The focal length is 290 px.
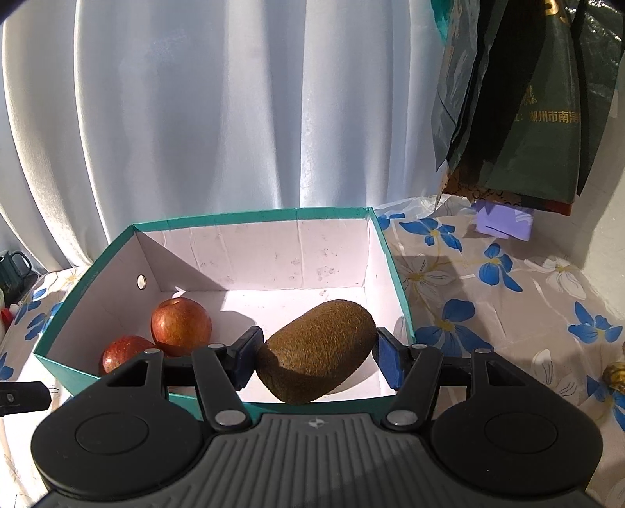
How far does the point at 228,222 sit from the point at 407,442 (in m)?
0.289

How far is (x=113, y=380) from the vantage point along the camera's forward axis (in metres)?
0.064

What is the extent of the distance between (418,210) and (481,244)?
0.438ft

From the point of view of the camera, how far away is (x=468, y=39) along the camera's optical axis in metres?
0.181

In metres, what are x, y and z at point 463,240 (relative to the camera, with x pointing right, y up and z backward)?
(0.237, 0.037, -0.428)

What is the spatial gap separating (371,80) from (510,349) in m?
0.396

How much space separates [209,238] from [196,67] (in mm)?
248

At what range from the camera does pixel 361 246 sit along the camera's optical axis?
0.317 meters

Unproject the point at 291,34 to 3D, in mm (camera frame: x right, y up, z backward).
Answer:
(-34, 320, -314)

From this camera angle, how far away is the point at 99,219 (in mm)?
385

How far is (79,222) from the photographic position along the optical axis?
0.371 metres

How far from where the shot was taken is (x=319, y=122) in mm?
399

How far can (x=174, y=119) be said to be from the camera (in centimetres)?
34.8

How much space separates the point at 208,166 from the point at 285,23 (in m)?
0.247

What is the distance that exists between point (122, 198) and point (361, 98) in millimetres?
398

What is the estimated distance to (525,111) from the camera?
196 mm

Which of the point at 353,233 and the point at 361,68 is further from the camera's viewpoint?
the point at 361,68

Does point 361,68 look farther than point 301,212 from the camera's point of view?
Yes

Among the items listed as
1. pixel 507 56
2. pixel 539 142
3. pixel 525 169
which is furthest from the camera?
pixel 525 169

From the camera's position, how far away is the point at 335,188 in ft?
1.545

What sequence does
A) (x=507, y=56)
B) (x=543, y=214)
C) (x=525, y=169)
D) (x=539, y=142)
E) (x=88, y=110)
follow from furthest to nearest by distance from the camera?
(x=543, y=214) > (x=88, y=110) > (x=525, y=169) > (x=539, y=142) > (x=507, y=56)

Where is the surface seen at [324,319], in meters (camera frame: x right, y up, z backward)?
(0.004, -0.024, -0.123)

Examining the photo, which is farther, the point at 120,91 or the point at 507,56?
the point at 120,91
